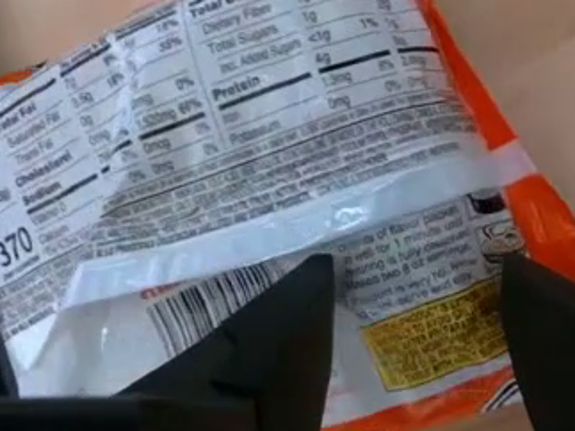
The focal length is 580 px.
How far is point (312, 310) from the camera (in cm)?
8.3
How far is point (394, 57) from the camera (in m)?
0.11
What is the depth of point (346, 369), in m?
0.10
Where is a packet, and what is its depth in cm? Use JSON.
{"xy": [271, 127], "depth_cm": 10.8}
